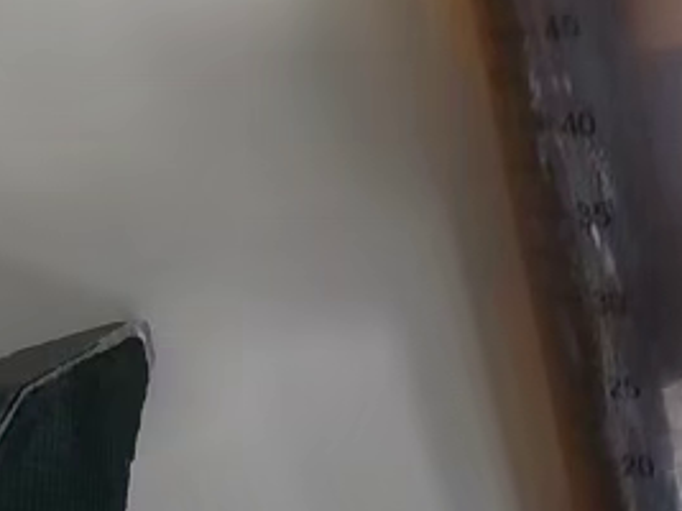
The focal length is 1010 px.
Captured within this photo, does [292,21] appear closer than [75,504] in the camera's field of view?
No

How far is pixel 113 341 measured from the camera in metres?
0.094

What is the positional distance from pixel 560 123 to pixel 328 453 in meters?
0.047

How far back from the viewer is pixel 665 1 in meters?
0.091

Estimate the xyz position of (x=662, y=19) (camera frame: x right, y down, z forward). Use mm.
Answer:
(30, -22, 91)

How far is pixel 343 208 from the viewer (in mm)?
111

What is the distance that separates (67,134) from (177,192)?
0.012 m

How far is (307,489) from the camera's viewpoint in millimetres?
116

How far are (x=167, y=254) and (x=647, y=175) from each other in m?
0.049

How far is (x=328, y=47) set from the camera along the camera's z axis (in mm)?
106

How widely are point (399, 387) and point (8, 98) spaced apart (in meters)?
0.053

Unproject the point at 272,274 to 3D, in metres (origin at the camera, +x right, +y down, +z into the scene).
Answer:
(-0.007, 0.002, 0.109)

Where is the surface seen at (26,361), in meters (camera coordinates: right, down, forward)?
(-0.025, 0.009, 0.083)

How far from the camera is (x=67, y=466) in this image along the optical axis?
0.081m

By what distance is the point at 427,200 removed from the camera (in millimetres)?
114

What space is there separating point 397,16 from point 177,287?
0.037 metres

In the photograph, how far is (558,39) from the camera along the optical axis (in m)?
0.094

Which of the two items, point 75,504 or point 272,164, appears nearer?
point 75,504

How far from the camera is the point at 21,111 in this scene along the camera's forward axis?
0.323ft
